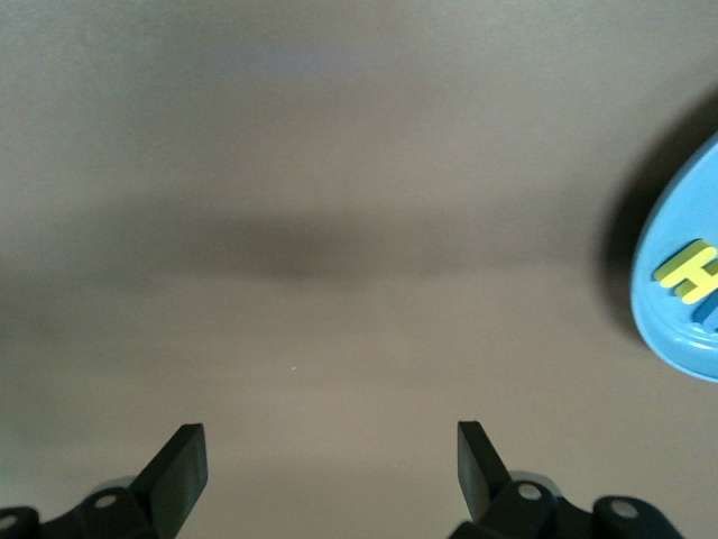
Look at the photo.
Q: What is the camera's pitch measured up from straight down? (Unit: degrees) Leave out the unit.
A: 33
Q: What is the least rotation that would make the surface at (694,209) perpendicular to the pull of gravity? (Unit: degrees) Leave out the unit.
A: 11
